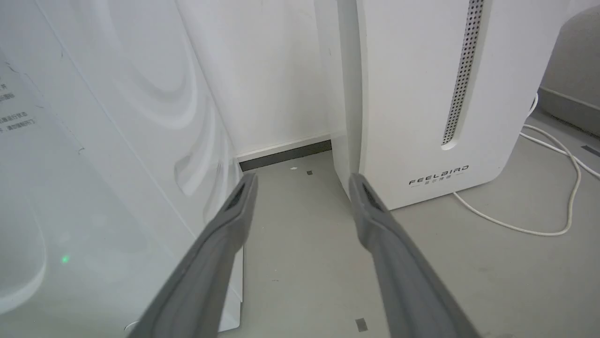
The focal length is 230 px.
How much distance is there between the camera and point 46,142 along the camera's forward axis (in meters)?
0.17

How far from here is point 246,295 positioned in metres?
0.48

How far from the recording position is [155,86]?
1.077 feet

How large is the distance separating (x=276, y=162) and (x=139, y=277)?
59.6 cm

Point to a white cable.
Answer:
[543, 234]

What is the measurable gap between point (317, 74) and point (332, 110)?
0.21 m

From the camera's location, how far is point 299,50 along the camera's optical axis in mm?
646

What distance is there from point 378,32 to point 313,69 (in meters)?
0.39

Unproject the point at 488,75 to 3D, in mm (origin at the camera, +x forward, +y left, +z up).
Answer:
(376, -318, 154)

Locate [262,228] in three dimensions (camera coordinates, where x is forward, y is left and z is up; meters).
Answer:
(0.619, 0.098, -0.165)

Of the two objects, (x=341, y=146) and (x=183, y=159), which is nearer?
(x=183, y=159)

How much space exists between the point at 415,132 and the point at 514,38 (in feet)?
0.66

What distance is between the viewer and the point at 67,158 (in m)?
0.18

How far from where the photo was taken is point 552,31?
0.35m

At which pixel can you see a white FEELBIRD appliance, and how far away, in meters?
(422,94), 0.374 meters

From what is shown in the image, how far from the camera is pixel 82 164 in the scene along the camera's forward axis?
0.601 ft

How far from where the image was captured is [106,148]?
0.20m

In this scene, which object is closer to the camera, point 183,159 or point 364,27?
point 364,27

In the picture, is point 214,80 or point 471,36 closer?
point 471,36
